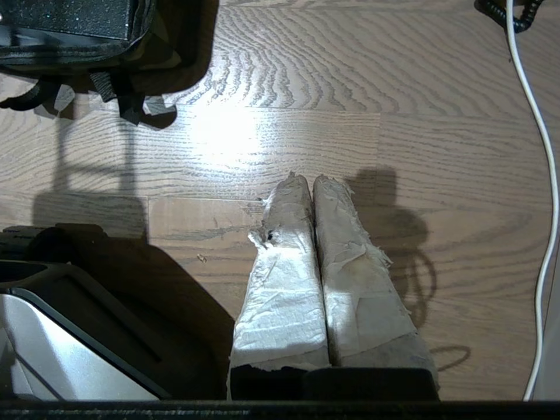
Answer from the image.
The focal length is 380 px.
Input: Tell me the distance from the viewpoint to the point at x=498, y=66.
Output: about 20.0 in
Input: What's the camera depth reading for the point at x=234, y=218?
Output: about 21.5 in
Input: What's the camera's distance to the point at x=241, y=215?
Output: about 21.5 in
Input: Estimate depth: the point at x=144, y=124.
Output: about 20.8 in
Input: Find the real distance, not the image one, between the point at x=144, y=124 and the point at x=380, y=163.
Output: about 13.3 in
